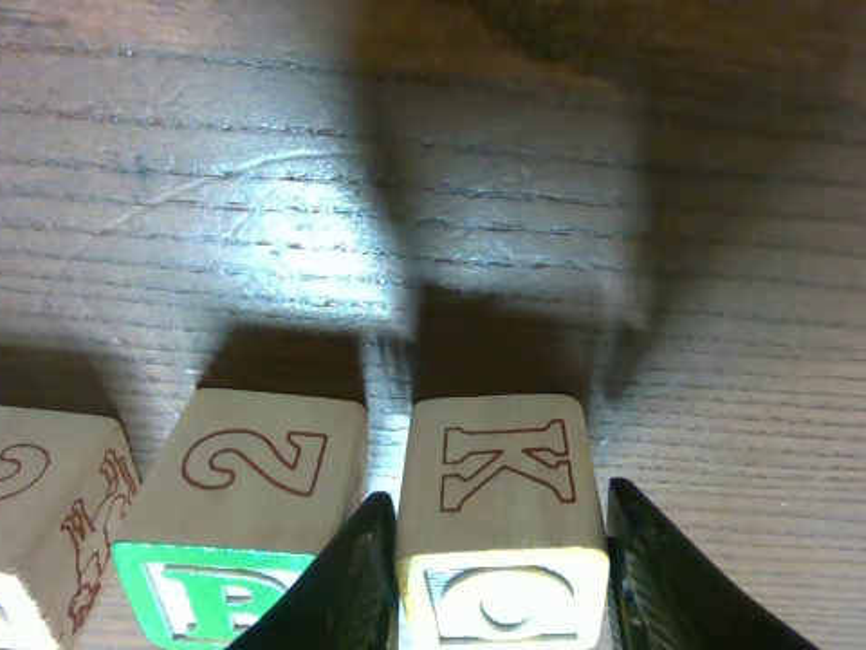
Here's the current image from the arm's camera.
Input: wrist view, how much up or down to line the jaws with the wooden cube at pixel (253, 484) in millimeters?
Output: up 11
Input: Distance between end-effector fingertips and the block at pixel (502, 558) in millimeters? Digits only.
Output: 15
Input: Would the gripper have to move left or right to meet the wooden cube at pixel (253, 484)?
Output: left
